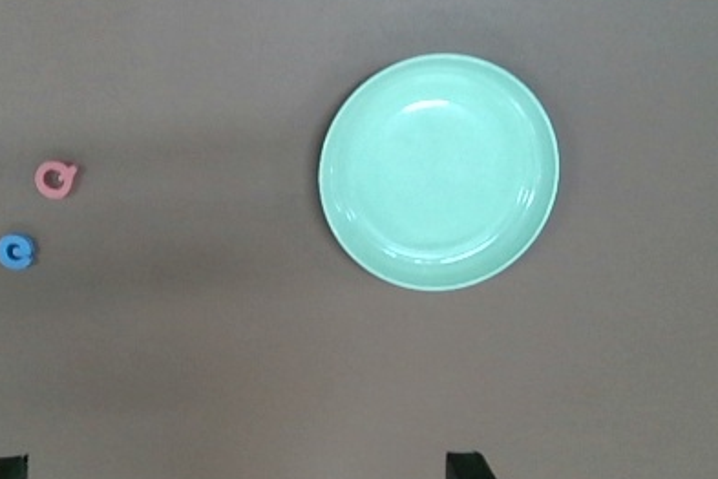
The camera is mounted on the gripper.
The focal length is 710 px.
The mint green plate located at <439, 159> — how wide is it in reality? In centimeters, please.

around 19.7 centimeters

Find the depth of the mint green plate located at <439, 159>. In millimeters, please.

around 603 millimeters

